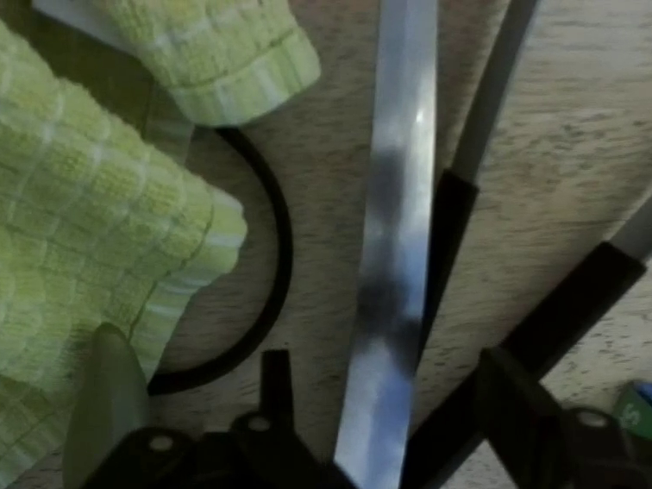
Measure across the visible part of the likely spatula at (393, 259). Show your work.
Physical span ≈ 1.7 cm
Opposite edges: (361, 256), (428, 263)
Span in pixels = √((428 − 361)² + (263 − 256)²) = 67 px
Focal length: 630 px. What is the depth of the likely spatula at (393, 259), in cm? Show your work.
Distance = focal length × physical span / span in pixels = 630 × 1.7 / 67 = 16.0 cm
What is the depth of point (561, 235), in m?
0.184
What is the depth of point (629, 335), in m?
0.201
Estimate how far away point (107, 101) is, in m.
0.144
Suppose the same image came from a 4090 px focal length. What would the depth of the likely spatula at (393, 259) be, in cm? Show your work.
Distance = focal length × physical span / span in pixels = 4090 × 1.7 / 67 = 103.8 cm
